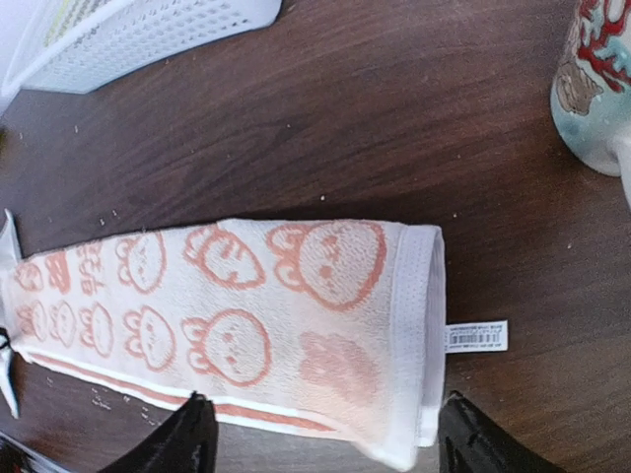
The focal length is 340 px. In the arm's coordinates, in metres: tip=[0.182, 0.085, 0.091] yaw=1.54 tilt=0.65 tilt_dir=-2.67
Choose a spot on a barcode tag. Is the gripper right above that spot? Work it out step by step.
Barcode tag: pixel (489, 335)
Where the gripper would land: (368, 369)
Gap right in the picture ≈ 0.060 m
Gap up in the picture ≈ 0.010 m
Picture right, in the arm's axes = (cos(yaw), sin(yaw)) = (cos(1.54), sin(1.54)) = (0.031, 1.000)
Picture up, in the arm's axes = (-sin(yaw), cos(yaw)) = (-1.000, 0.031)
Move = gap right * picture right + gap up * picture up = 0.060 * (0.031, 1.000) + 0.010 * (-1.000, 0.031) = (-0.008, 0.060) m
Goal = tip + move = (0.182, 0.085) + (-0.008, 0.060) = (0.174, 0.145) m
Length of the move = sqrt((-0.008)^2 + 0.060^2) = 0.061 m
Lined up (within 0.02 m)? 0.061 >= 0.02, so no
